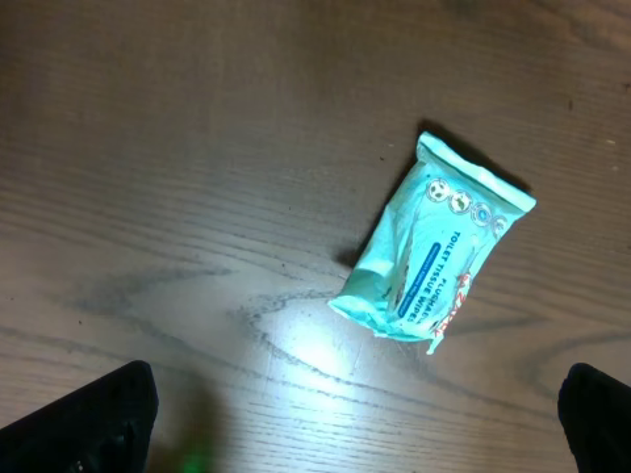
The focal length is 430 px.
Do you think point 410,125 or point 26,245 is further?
point 26,245

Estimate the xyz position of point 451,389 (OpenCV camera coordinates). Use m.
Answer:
(0.101, 0.114, 0.307)

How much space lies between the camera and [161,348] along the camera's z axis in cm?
30.4

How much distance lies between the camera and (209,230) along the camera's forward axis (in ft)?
0.924

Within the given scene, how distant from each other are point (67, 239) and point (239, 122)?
134mm

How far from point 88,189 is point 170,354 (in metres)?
0.121

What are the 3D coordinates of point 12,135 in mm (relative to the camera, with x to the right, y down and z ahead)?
(-179, -60, 270)

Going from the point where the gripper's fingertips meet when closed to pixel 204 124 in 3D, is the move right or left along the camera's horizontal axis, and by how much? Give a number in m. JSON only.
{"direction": "left", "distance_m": 0.074}

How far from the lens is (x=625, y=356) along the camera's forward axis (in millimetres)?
296

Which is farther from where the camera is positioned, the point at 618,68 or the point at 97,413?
the point at 618,68

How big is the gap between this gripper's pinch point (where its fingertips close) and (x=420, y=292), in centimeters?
16.1

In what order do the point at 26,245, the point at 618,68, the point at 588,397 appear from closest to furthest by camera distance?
the point at 588,397 → the point at 618,68 → the point at 26,245

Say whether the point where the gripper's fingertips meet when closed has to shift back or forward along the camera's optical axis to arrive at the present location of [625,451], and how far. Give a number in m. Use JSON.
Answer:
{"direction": "back", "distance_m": 0.026}

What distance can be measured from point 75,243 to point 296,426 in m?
0.197

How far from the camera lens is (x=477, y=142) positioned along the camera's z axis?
0.860 feet

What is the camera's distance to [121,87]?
0.261m

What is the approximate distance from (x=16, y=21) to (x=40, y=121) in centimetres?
5.4

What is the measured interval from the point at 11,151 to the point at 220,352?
179 millimetres

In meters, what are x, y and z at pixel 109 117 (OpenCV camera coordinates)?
(-0.121, -0.071, 0.266)

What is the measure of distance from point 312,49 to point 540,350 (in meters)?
0.259

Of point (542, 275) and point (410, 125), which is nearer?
point (410, 125)

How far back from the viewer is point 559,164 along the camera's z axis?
26.4cm

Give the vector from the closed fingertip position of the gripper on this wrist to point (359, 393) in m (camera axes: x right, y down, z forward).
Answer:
(0.024, 0.081, 0.215)

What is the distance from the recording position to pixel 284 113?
26.2 centimetres

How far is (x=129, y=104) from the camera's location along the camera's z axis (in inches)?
10.36

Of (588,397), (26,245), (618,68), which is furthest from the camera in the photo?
(26,245)

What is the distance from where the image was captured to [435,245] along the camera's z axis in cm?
24.1
